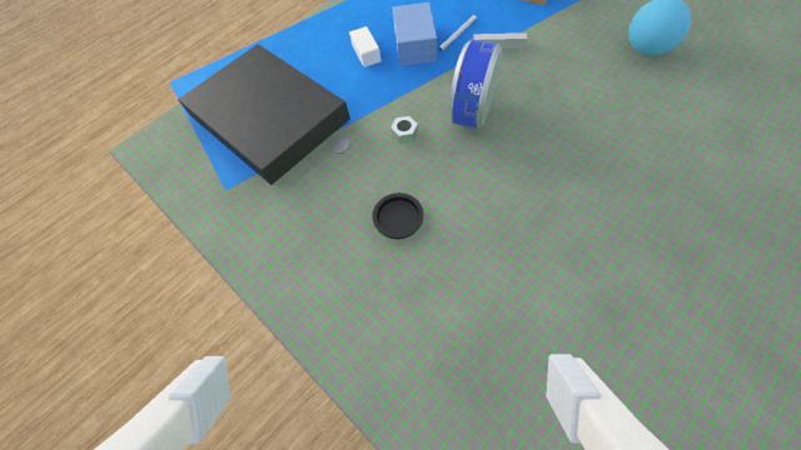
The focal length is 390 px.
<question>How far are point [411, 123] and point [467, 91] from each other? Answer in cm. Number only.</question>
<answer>7.8</answer>
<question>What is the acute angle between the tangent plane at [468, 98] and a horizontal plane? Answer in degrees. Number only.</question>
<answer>64</answer>
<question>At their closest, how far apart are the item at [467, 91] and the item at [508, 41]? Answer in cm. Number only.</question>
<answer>6.8</answer>
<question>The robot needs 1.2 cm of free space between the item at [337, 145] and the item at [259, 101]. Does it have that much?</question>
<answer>No</answer>
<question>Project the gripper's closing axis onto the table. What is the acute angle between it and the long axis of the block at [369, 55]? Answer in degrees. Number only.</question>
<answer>69</answer>
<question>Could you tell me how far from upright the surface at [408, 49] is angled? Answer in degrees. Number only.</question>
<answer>0</answer>
